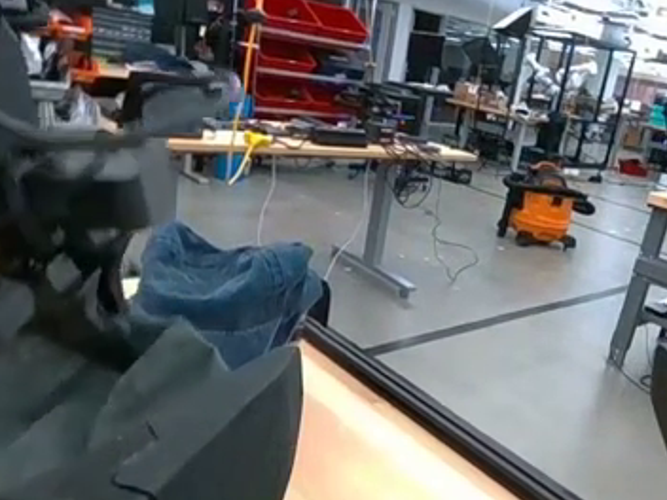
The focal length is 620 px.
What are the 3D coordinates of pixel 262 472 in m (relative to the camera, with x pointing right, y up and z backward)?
(-0.010, -0.031, -0.087)

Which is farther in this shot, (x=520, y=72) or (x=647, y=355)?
(x=520, y=72)

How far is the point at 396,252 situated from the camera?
12.654ft

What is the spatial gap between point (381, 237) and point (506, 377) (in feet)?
3.748

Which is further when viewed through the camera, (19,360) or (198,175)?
(198,175)

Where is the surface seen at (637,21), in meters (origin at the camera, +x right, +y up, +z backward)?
(2.732, 2.059, -5.229)

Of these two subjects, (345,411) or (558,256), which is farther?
(558,256)

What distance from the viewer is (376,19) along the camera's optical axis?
569.4cm

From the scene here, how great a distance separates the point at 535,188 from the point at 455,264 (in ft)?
3.283

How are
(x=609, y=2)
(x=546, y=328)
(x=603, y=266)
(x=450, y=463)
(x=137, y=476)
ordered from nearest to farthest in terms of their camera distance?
(x=137, y=476)
(x=450, y=463)
(x=546, y=328)
(x=603, y=266)
(x=609, y=2)

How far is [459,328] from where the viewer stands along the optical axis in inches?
113.91

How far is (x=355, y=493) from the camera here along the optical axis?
0.523m

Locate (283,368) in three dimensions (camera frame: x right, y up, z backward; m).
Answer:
(-0.007, -0.018, -0.096)

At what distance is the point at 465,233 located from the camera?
176.47 inches

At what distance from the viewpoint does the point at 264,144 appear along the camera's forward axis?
255.5 cm

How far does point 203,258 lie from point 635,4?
19.130 ft

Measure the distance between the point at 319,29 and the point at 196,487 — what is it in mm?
5648

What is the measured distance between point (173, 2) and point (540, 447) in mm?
4187

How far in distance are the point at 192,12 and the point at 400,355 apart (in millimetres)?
3484

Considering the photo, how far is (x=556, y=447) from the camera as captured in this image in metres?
2.044

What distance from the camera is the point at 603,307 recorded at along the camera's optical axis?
3392mm

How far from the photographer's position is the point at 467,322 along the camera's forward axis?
2978mm

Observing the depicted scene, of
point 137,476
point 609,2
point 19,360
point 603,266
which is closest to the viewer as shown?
point 137,476
